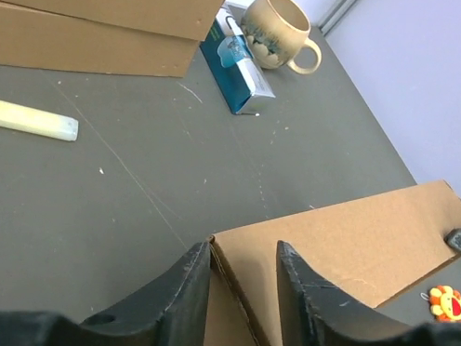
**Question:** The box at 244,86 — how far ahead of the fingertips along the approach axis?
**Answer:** About 344mm

